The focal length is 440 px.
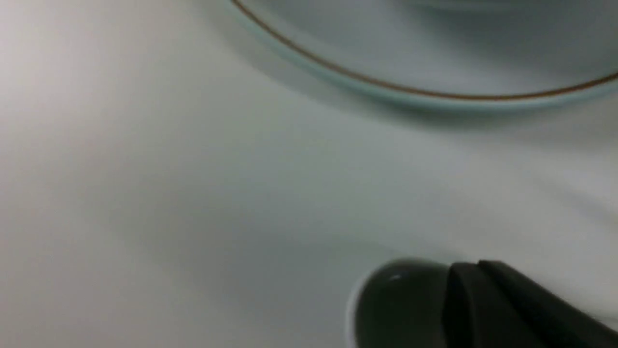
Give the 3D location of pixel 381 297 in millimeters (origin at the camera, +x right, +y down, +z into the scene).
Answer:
(19, 35, 132)

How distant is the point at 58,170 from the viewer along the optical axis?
14.6 cm

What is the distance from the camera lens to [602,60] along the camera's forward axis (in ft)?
0.422

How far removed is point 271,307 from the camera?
0.445 feet

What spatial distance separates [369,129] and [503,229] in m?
0.050

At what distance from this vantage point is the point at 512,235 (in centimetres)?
13.0

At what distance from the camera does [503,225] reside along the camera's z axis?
130mm

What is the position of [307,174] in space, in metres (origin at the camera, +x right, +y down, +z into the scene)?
(-0.003, -0.002, 0.137)

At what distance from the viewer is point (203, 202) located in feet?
0.460

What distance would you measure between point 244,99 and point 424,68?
57 millimetres

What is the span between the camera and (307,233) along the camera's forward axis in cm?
13.6

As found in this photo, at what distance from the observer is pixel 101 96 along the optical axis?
14.6cm

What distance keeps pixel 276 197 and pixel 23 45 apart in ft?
0.338

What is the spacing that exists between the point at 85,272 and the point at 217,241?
45mm

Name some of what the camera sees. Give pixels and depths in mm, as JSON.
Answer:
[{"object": "glossy rounded spoon bowl", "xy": [391, 305], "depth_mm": 132}]
